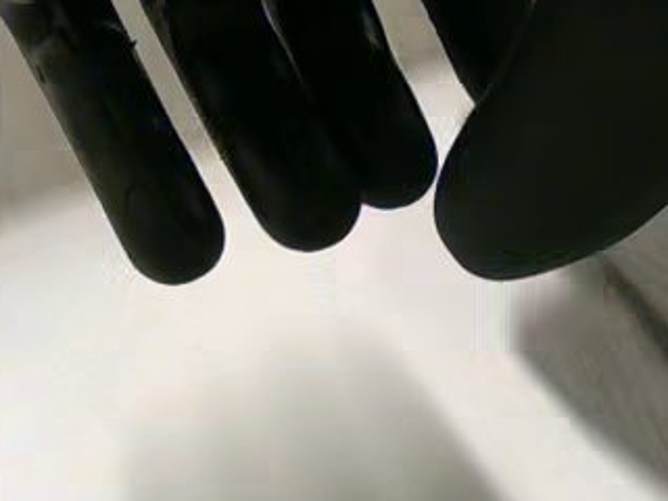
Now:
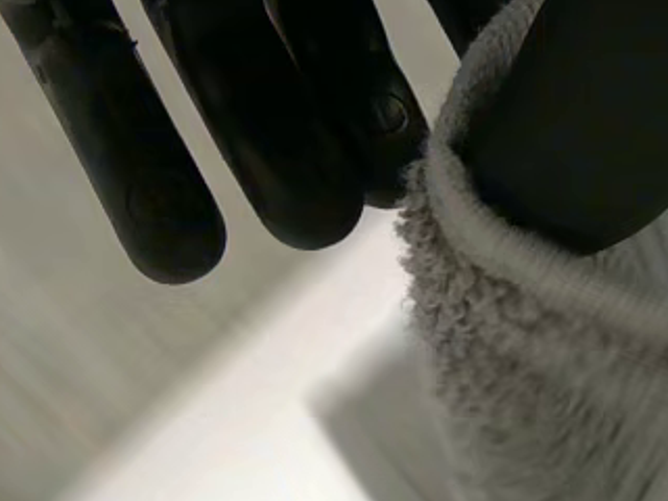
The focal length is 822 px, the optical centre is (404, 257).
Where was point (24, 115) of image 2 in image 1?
out of view
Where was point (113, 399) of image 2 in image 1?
out of view
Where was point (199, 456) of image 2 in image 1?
out of view
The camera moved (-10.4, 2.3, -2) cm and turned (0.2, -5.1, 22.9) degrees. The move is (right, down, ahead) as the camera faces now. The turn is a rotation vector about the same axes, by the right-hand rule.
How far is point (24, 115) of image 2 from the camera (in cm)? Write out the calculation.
Match in image 1: out of view, so can't triangulate
Estimated depth ≈ 58.7 cm
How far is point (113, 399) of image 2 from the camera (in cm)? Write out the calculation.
Match in image 1: out of view, so can't triangulate
Estimated depth ≈ 64.8 cm
